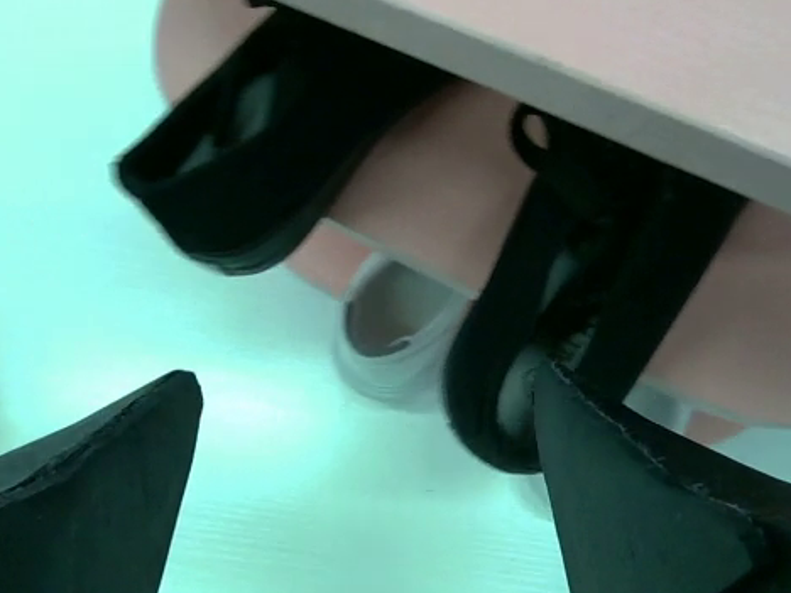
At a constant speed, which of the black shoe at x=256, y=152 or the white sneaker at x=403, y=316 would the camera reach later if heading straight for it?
the white sneaker

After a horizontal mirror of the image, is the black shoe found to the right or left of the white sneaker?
right

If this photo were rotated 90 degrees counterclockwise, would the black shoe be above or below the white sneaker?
below

